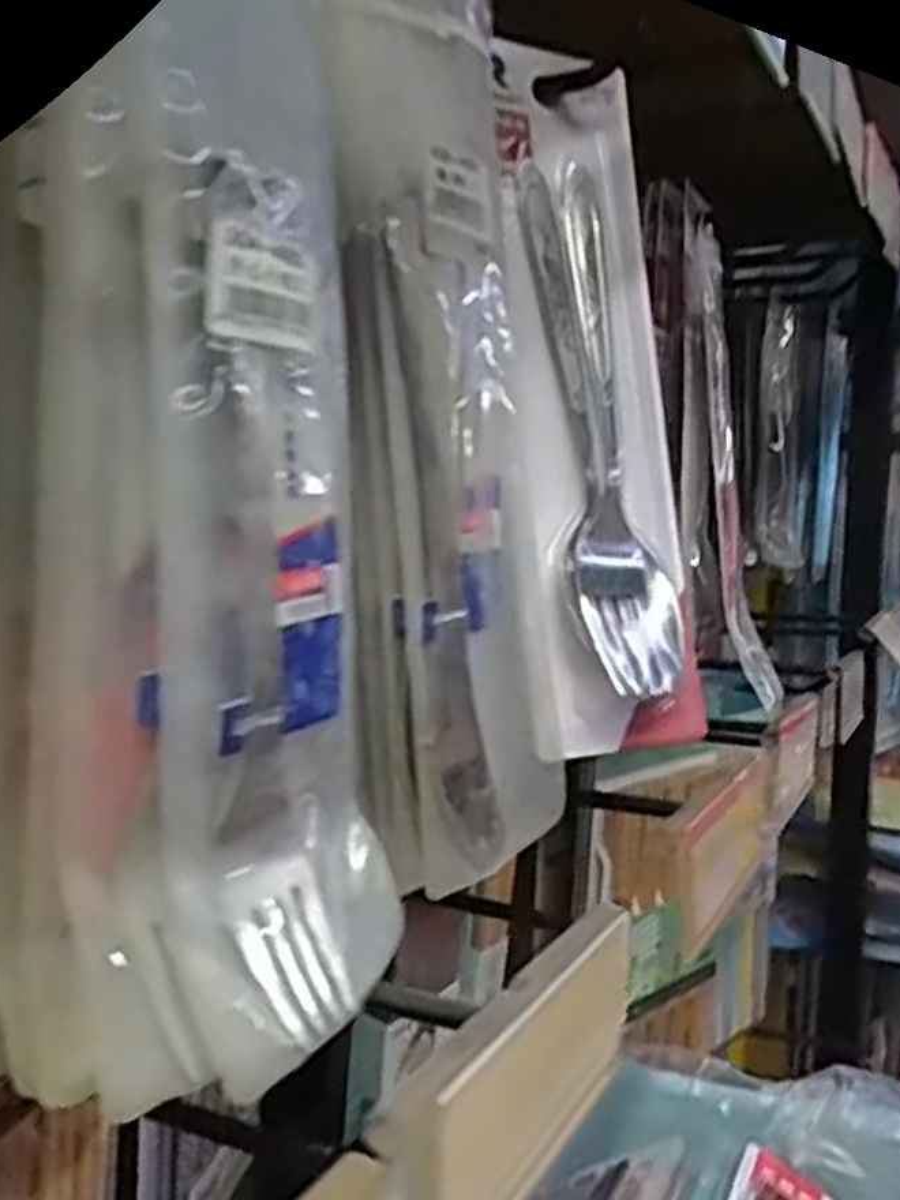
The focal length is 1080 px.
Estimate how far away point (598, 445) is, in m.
0.320
